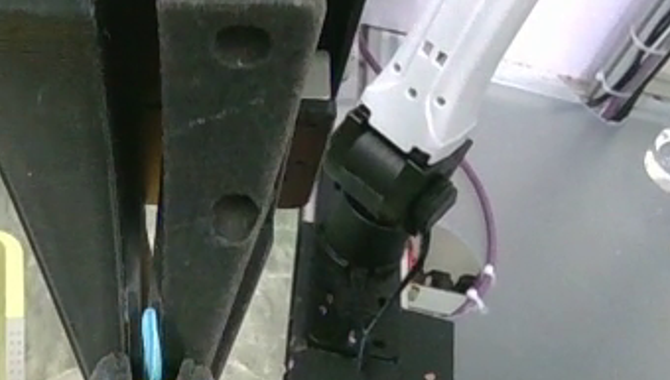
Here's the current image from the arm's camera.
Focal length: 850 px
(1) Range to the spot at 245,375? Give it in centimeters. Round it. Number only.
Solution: 59
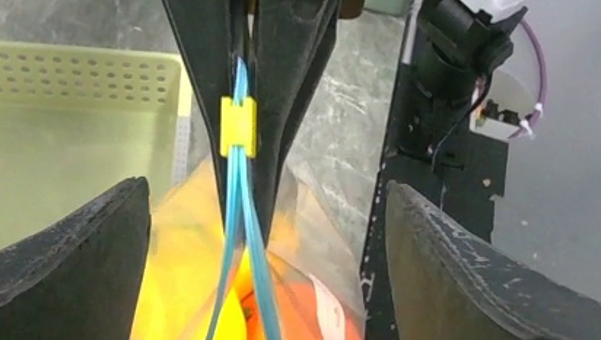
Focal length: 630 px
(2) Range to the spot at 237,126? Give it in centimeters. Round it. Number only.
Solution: 16
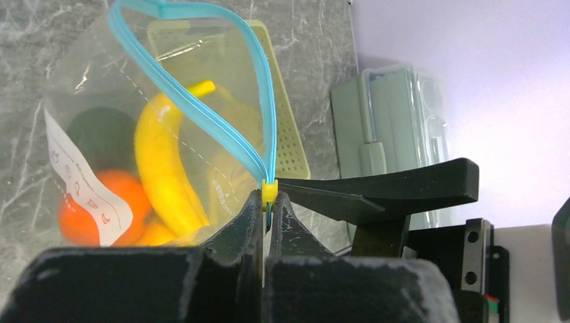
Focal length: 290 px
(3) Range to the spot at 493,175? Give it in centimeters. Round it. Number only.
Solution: 67
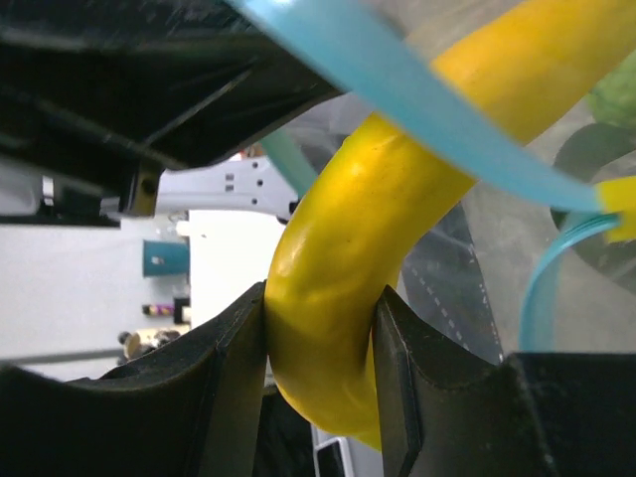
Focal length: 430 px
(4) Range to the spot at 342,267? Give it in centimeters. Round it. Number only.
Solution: 11
